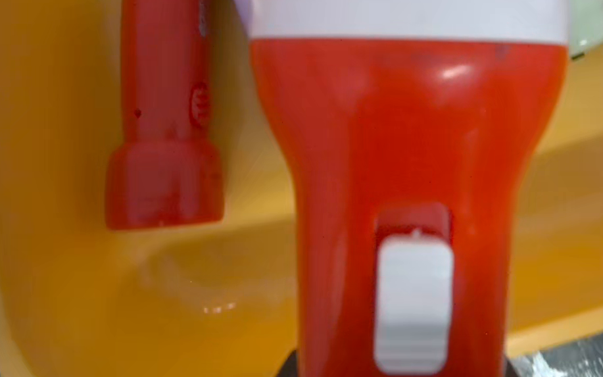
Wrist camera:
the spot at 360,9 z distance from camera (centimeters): 5
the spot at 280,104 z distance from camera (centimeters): 6
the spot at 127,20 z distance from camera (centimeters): 20
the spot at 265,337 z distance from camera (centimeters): 20
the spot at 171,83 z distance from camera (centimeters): 20
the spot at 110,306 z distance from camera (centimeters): 21
